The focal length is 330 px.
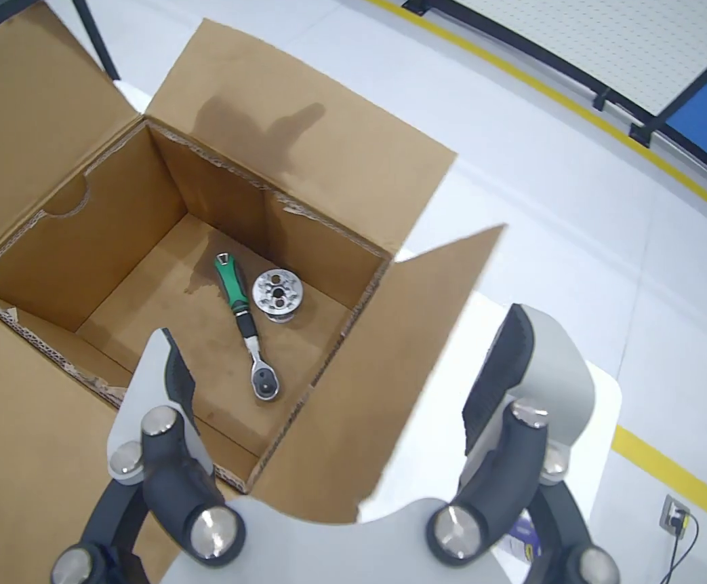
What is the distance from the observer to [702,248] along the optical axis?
1.594 m

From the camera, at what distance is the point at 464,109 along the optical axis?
5.212 feet

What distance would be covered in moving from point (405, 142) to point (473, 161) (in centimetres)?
132.9

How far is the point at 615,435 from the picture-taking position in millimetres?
1076

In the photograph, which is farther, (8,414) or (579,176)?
(579,176)

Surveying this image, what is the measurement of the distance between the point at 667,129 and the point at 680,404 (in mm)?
1515

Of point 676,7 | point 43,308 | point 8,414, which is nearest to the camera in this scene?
point 8,414

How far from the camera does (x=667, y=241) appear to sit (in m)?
1.548

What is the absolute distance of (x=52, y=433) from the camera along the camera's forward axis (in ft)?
0.695

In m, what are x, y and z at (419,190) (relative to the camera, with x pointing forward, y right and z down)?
(0.305, 0.061, -0.092)

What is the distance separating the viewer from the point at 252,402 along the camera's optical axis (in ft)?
1.255

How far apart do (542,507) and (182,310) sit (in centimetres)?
42.6

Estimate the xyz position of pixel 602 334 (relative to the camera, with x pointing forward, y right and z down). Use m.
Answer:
(1.245, 0.972, 0.173)

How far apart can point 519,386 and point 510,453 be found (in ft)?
0.056

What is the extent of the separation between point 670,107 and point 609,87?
323 millimetres

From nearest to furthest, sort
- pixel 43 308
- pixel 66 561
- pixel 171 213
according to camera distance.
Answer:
1. pixel 66 561
2. pixel 43 308
3. pixel 171 213

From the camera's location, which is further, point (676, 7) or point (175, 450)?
point (676, 7)

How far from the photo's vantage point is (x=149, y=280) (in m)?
0.417

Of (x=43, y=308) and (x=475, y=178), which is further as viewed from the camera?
(x=475, y=178)

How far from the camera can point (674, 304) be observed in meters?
1.390

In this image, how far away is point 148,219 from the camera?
0.407m

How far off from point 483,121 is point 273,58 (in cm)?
157.8

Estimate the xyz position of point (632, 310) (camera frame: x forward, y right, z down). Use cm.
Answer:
(132.1, 116.6, 8.7)
